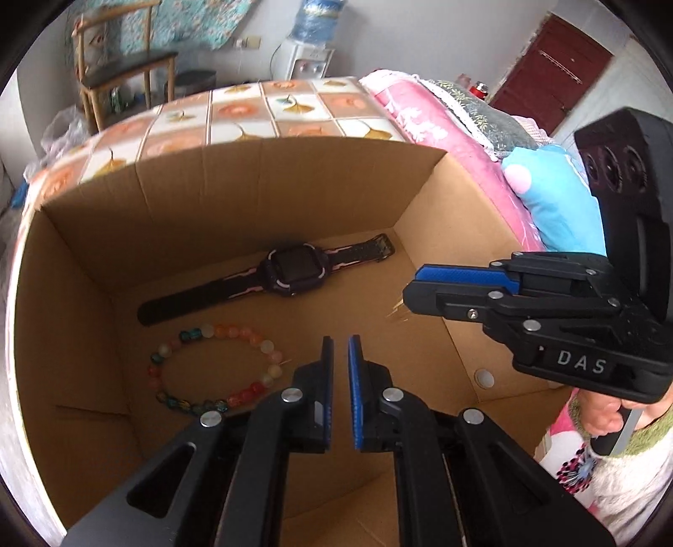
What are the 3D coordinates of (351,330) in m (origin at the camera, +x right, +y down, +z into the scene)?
(0.012, 0.037, 0.206)

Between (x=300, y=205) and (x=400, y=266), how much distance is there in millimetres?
120

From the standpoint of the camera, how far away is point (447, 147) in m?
0.382

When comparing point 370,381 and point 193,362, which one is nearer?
point 370,381

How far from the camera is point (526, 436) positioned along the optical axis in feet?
0.351

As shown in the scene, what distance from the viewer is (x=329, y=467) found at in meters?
0.152

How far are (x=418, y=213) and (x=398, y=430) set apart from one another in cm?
20.8

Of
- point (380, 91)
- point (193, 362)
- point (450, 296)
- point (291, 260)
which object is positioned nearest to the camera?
point (450, 296)

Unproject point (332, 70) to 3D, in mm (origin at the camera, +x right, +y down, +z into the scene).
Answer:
(-27, -1485, 1362)

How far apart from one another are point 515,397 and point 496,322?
0.141 meters

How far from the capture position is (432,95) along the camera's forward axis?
0.466m

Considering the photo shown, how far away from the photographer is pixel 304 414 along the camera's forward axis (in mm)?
73

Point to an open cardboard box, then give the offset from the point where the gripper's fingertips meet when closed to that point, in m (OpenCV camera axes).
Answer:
(261, 197), offset (-0.049, -0.091, 0.029)

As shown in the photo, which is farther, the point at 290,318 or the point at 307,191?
the point at 290,318

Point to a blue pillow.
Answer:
(555,202)

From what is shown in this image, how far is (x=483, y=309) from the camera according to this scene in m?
0.106

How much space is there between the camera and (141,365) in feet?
0.467

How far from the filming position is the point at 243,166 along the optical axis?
0.132m

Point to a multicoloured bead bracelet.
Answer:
(210, 366)

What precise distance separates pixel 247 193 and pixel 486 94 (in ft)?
3.950

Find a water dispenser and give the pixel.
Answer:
[311, 42]

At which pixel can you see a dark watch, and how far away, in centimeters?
(294,274), 19.8 centimeters
